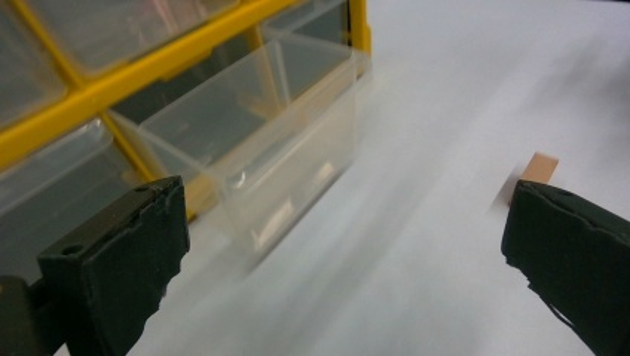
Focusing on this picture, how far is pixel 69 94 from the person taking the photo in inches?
6.54

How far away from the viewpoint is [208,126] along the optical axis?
23.6cm

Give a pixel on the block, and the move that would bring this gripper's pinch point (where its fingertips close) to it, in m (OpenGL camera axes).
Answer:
[538, 168], offset (0.140, 0.014, -0.101)

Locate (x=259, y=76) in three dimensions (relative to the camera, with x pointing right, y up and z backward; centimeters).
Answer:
(-4.1, 7.5, -23.6)

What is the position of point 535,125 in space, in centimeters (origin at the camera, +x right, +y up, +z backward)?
(19.0, 4.6, -27.6)

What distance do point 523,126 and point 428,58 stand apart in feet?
0.463

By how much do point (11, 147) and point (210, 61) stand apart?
0.119 m

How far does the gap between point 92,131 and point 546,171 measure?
27.8 cm

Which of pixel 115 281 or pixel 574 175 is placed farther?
pixel 574 175

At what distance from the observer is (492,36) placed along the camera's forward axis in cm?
38.5

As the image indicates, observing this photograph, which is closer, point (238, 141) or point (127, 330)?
point (127, 330)

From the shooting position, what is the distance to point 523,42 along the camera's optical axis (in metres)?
0.365

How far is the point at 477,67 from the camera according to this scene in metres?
0.346

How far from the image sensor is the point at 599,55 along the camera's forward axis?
0.329 m

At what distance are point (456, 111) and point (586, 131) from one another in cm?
10.1

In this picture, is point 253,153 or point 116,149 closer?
point 253,153

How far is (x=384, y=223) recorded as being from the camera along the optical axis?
0.757ft

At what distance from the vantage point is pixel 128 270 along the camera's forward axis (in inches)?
2.52

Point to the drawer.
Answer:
[283,149]
